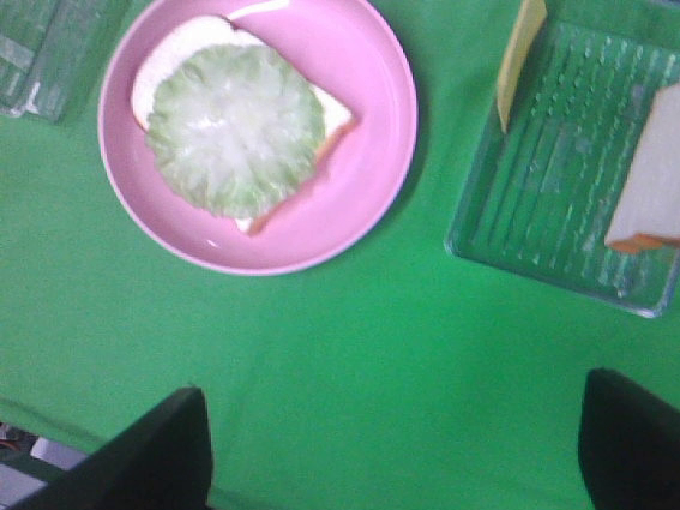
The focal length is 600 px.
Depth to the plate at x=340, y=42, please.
41.2cm
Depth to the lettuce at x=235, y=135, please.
39.2cm
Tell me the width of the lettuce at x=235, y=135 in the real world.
11.3cm
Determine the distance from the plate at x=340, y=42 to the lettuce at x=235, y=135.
9.7cm
